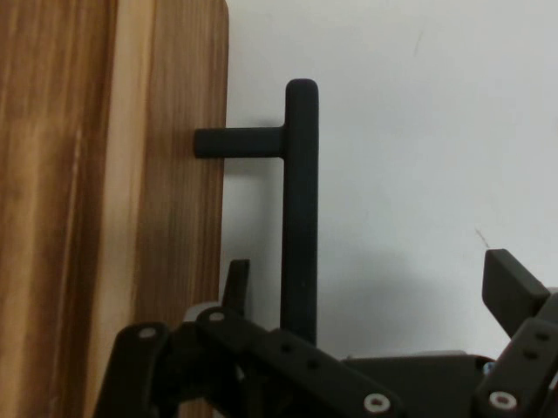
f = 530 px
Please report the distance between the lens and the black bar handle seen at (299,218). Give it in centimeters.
Somewhere near 21.9cm.
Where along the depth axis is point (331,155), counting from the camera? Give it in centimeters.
29.0cm from the camera.
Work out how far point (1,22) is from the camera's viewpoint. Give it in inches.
7.1in.
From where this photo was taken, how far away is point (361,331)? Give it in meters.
The depth is 0.268m.
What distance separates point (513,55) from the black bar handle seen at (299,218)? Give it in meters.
I get 0.158m.
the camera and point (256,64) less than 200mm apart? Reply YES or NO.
NO
